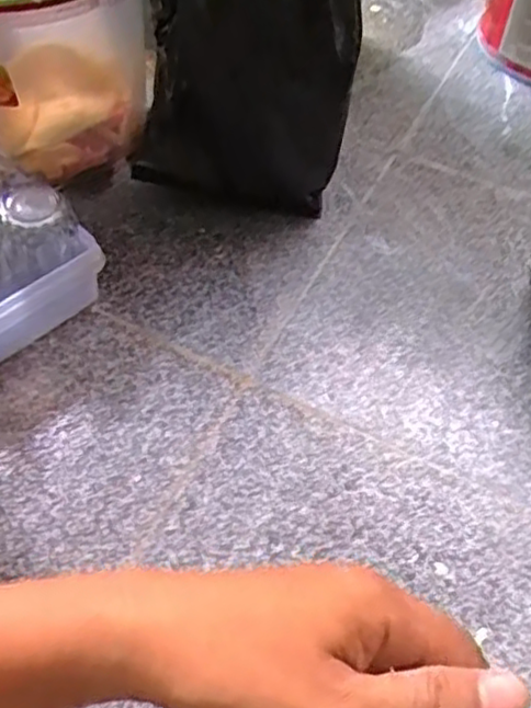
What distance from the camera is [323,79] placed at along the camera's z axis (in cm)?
54.9

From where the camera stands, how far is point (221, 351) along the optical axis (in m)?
0.58

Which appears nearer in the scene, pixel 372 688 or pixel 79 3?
pixel 372 688

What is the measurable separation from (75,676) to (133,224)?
0.46 metres

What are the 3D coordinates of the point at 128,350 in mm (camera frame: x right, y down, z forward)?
(-106, -3, 580)

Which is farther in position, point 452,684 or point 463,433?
point 463,433

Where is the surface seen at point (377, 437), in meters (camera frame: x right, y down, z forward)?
(0.080, 0.060, 0.542)

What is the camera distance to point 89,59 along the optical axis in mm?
730

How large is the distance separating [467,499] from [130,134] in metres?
0.45

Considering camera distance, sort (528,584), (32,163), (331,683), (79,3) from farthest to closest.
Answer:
1. (32,163)
2. (79,3)
3. (528,584)
4. (331,683)

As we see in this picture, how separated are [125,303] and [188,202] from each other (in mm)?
109

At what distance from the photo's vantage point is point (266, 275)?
2.050 ft

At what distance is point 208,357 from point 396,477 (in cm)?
16.5

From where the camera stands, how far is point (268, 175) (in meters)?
0.62

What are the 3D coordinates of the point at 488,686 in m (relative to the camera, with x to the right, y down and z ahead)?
(0.074, 0.110, 0.256)

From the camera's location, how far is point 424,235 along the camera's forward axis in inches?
25.96

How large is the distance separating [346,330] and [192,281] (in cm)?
13.3

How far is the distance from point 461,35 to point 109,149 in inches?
16.96

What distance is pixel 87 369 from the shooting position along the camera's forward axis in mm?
571

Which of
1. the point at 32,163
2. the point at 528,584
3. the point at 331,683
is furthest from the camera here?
the point at 32,163

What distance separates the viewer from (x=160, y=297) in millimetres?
612

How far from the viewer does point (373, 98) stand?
2.520 ft
